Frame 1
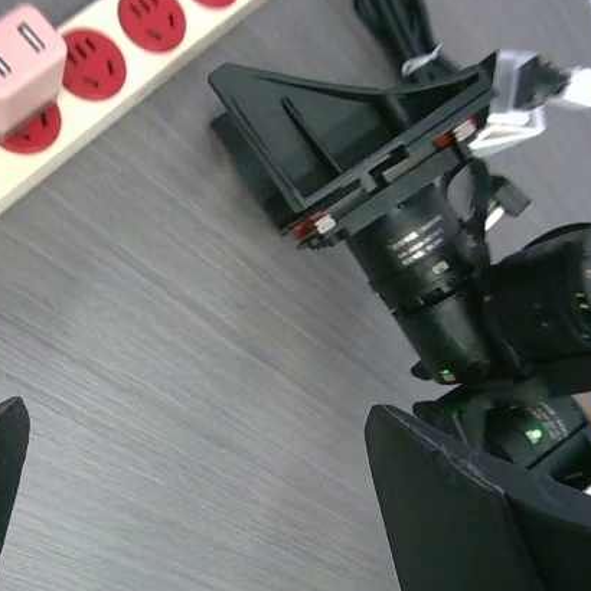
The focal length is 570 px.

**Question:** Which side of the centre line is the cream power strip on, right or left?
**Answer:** left

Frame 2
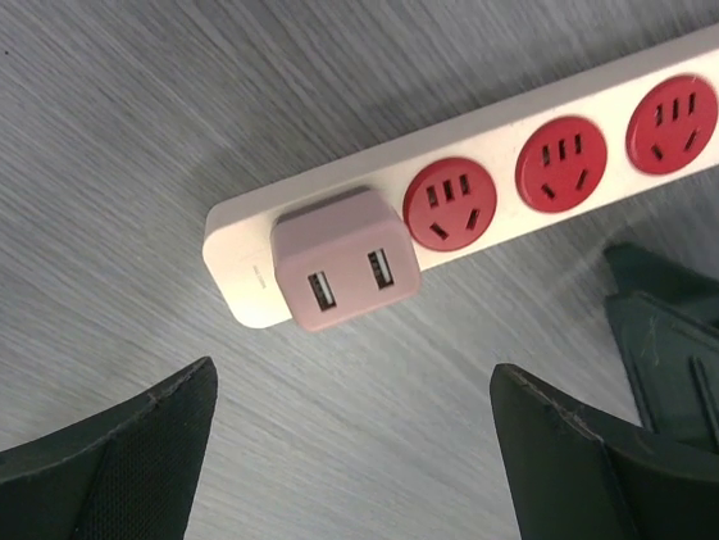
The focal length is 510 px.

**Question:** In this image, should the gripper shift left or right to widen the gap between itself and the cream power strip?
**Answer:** left

